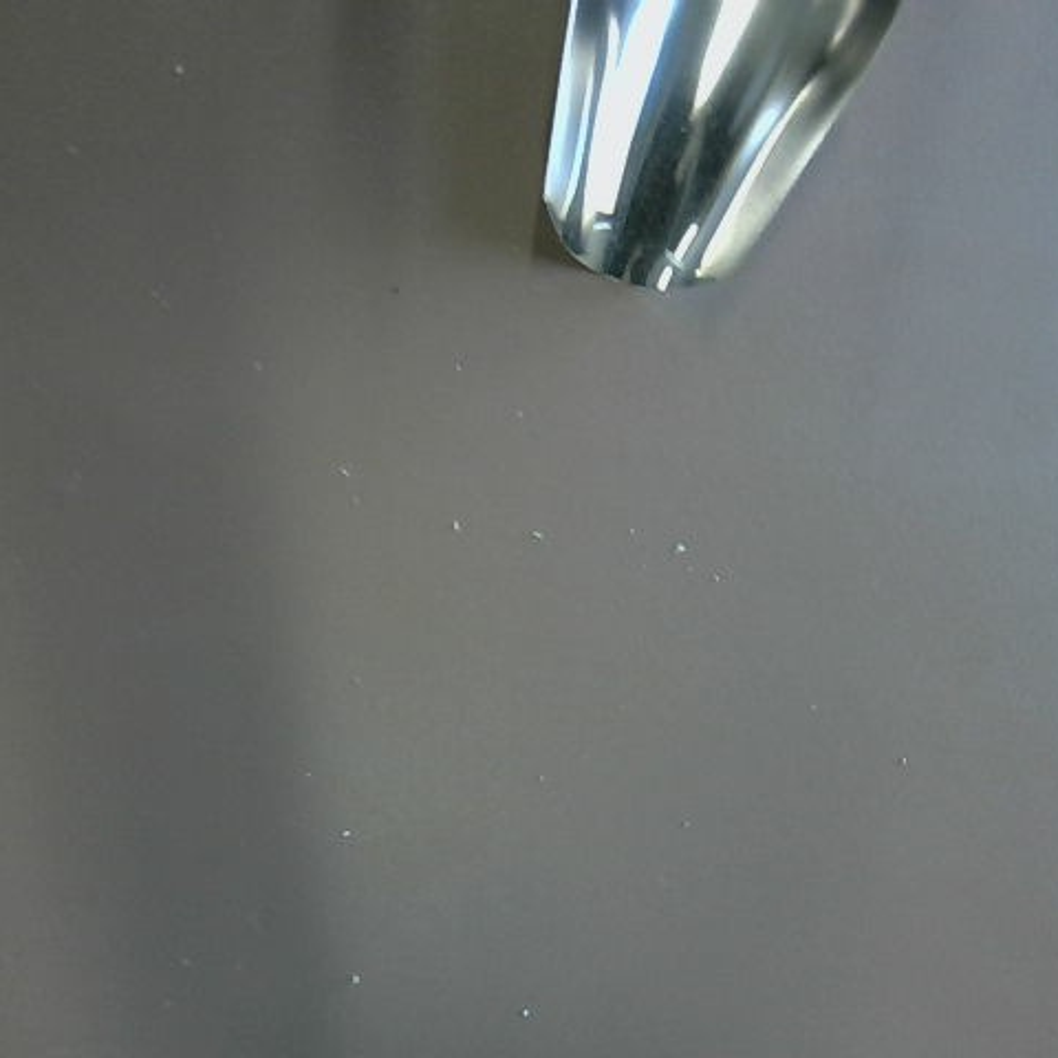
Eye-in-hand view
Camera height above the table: 352 millimetres
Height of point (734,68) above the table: 24 millimetres
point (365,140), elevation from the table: 0 millimetres
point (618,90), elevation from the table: 23 millimetres
